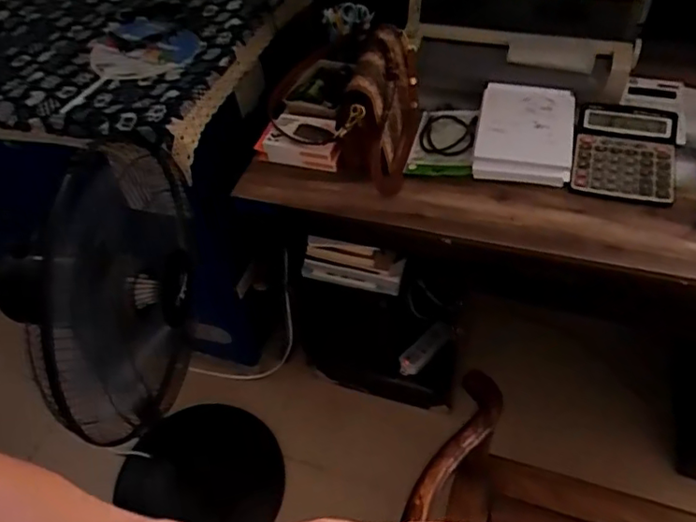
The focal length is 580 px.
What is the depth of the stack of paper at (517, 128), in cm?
95.4
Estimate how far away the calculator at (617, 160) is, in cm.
94.3
